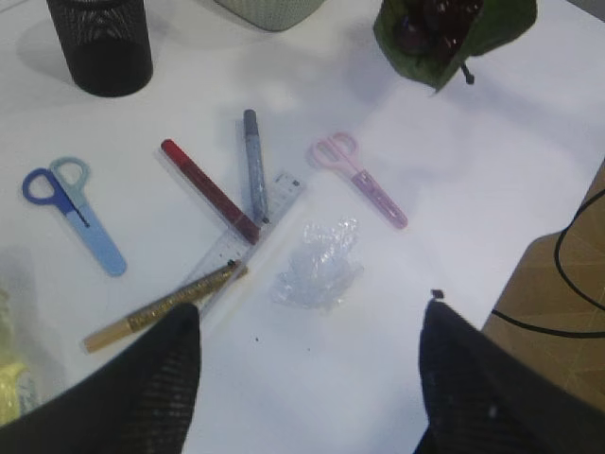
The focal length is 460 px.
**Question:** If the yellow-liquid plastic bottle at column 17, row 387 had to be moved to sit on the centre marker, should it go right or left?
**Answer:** right

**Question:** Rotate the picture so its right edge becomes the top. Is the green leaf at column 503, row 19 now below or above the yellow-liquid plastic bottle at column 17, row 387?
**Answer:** above

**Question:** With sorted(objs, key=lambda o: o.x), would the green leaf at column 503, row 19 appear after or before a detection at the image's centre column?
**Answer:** after

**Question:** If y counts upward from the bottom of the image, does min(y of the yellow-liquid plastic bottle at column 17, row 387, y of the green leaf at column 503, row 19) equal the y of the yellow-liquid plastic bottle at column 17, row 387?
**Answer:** yes

